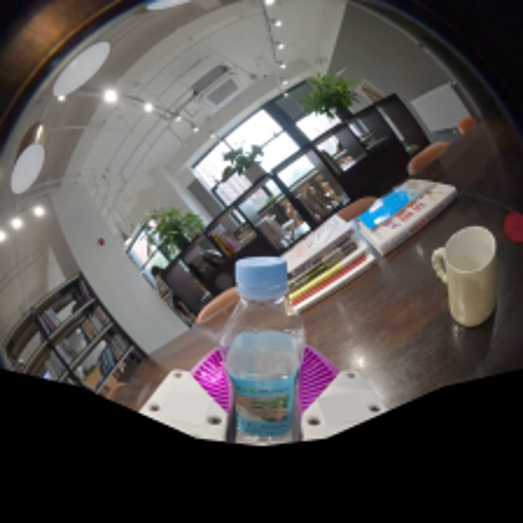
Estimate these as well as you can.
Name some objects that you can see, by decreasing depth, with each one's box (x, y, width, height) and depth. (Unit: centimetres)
green potted plant: [142, 208, 61, 49], 179.4 cm
green potted plant: [222, 145, 42, 37], 167.0 cm
orange chair: [196, 287, 44, 38], 103.4 cm
orange chair: [339, 196, 37, 26], 76.7 cm
book: [283, 215, 72, 63], 55.2 cm
book: [355, 182, 103, 72], 34.6 cm

